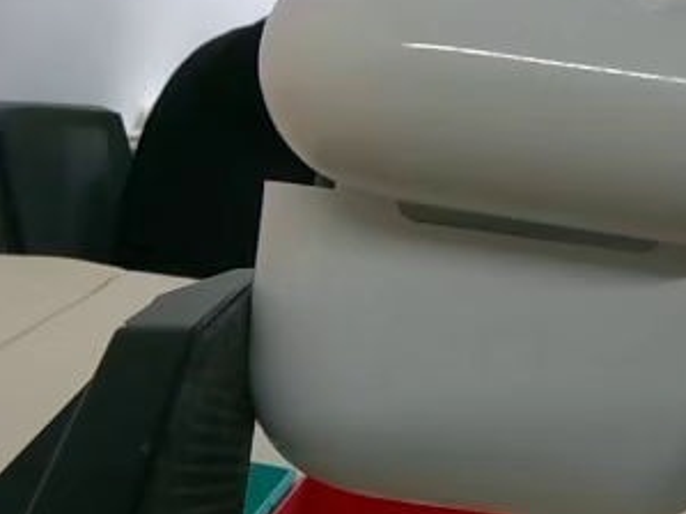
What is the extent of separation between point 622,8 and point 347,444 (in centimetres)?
4.8

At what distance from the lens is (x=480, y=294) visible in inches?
3.42

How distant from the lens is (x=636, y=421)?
0.08 meters

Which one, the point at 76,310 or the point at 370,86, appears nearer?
the point at 370,86

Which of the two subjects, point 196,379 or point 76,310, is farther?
point 76,310

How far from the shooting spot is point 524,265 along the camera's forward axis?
87 mm

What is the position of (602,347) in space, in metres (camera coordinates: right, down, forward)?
(0.025, 0.009, 0.085)

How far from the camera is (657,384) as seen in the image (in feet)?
0.27

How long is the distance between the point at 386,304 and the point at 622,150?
27 millimetres

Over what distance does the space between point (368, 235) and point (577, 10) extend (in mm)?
29

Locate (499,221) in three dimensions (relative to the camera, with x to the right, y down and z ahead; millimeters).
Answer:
(15, -3, 86)

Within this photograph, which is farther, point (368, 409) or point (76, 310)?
point (76, 310)

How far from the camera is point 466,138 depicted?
7.7cm

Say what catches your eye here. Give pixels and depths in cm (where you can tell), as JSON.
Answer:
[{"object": "person", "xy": [205, 161]}, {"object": "white case", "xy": [540, 297], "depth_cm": 8.6}]

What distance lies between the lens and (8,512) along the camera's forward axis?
2.67 inches

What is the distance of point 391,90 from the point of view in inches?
3.00

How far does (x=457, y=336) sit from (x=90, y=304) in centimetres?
57.5

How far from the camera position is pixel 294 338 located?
0.09 metres
